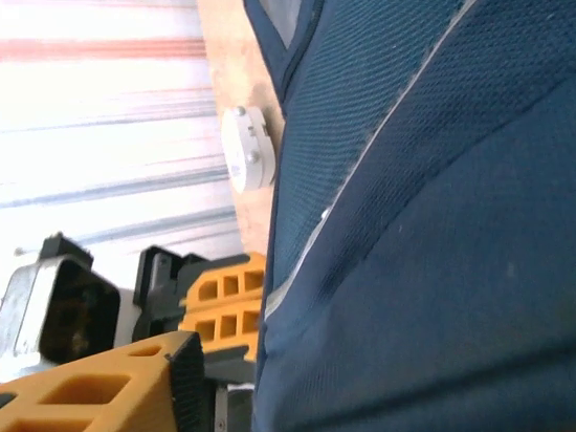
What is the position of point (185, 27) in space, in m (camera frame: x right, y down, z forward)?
(-0.175, -0.323, 0.700)

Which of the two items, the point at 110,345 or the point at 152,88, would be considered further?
the point at 152,88

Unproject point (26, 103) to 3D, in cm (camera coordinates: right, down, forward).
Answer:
(-38.2, -16.5, 60.6)

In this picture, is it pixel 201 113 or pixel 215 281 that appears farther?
pixel 201 113

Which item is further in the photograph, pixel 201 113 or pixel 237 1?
pixel 201 113

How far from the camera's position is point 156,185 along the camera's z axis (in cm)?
68.6

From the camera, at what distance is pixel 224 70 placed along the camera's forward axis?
60.2 cm

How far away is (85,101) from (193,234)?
0.268 m

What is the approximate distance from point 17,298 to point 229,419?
12.4 centimetres

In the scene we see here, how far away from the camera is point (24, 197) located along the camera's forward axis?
60.9 centimetres

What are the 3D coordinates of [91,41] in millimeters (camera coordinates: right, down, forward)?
(-307, -273, 641)

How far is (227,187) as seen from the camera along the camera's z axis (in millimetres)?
734

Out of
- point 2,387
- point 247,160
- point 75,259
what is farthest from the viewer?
point 247,160

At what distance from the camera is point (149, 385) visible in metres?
0.069

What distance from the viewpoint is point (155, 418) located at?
0.229 feet

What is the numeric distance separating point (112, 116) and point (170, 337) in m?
0.647

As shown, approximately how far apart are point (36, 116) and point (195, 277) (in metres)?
0.547

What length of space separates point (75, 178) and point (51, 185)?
34 mm

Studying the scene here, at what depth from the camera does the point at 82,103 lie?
637mm

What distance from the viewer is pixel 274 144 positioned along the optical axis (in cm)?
48.5

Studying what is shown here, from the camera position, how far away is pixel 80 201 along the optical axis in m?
0.639

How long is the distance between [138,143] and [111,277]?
21.8 cm

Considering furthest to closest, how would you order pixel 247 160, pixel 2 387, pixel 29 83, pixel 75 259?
pixel 29 83 → pixel 247 160 → pixel 75 259 → pixel 2 387
